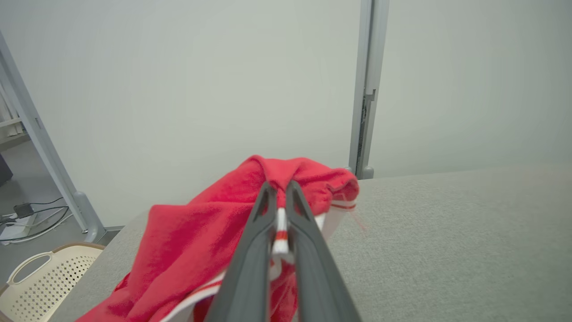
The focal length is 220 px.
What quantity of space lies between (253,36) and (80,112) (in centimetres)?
56.2

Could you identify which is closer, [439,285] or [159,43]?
[439,285]

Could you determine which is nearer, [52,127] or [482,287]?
[482,287]

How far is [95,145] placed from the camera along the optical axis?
0.682 m

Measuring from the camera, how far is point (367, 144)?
2.471 feet

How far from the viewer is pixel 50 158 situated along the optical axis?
27.12 inches

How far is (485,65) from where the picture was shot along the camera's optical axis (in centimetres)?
64.0

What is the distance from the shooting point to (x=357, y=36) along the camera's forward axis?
603 millimetres

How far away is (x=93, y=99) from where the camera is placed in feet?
2.034

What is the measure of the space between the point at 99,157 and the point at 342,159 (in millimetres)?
818

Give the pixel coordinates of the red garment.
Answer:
(196, 232)

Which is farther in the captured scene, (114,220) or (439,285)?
(114,220)

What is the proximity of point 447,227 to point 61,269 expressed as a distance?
1.012 metres

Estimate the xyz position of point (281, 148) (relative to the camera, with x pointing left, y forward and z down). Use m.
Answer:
(0.015, 0.740, -0.080)

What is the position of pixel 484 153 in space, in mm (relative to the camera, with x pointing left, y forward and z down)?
(-733, 781, -70)

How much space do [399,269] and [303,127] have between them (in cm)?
53.4

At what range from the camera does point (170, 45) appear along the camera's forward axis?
578mm

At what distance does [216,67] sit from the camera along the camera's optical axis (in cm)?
61.4
